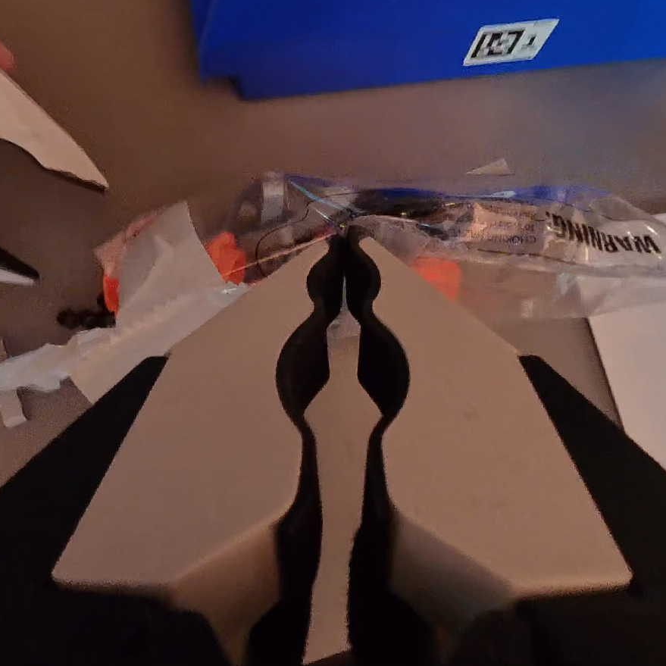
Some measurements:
**Is the distance from the camera to the point at (351, 51) greater than the distance to the point at (295, 204)? (yes/no)**
Yes.

**distance camera the point at (373, 192)**
22.0 cm.

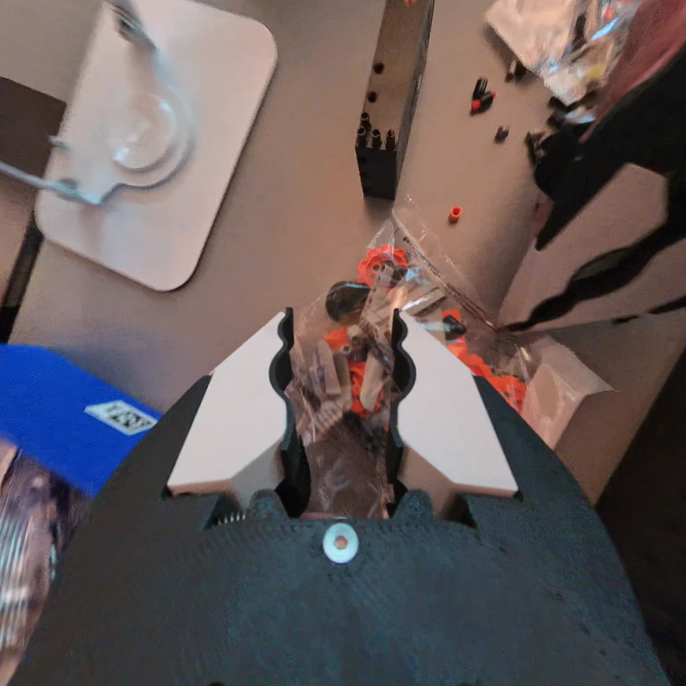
**Is the distance from the camera to the point at (11, 426) greater than the distance to the point at (134, 144)? (yes/no)**
No.

**distance camera the point at (408, 556)**
4.7 cm.

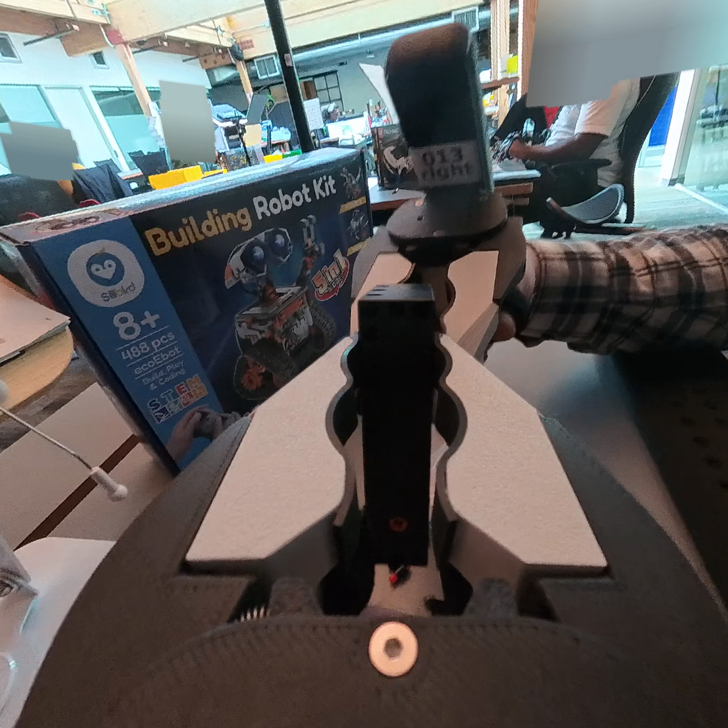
**Is the distance from the camera to the point at (523, 372) greater than the distance to the point at (632, 290)? (yes/no)**
Yes.

**distance camera the point at (7, 443)**
193.4 cm.

